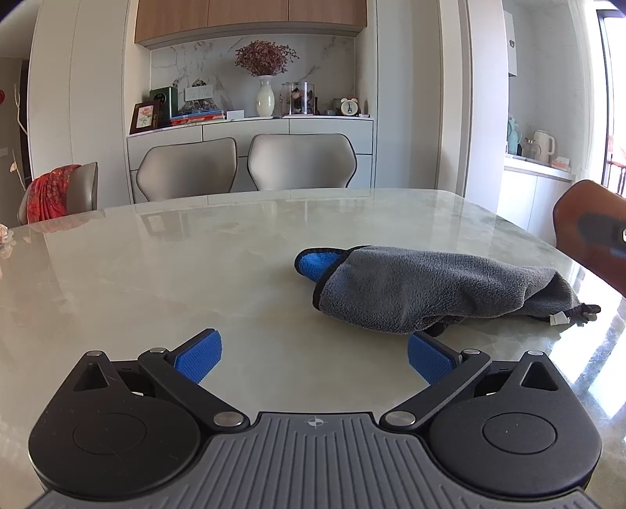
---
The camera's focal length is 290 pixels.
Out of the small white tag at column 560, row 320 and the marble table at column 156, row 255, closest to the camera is the small white tag.
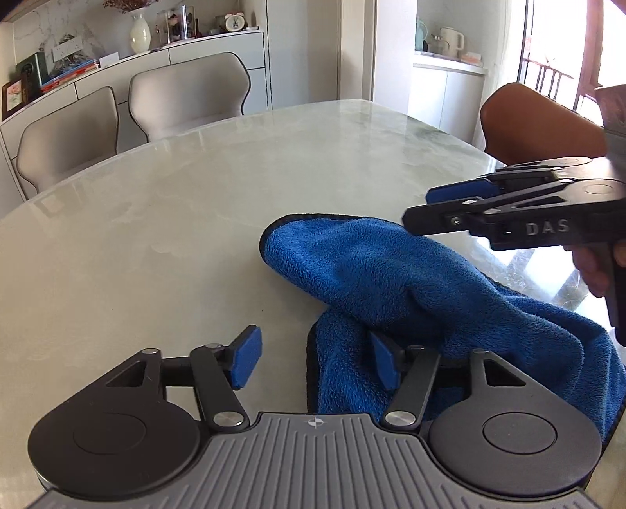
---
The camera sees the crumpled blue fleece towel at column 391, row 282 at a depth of 154 millimetres.
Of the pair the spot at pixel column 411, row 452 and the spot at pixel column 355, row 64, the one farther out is the spot at pixel column 355, row 64.
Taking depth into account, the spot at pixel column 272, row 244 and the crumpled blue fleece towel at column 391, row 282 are 91 millimetres apart.
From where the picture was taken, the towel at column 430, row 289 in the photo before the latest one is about 198 millimetres away.
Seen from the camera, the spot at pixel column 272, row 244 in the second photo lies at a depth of 206 millimetres.
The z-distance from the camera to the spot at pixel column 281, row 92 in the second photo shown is 1227 millimetres.
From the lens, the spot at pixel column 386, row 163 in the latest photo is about 363 millimetres away.
